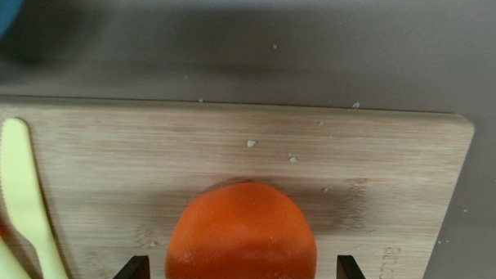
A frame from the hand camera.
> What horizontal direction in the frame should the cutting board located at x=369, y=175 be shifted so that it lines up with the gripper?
left
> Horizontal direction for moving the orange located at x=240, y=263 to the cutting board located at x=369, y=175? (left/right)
right
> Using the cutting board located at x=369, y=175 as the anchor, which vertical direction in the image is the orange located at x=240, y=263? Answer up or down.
down
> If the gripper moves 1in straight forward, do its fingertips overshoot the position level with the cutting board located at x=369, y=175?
yes
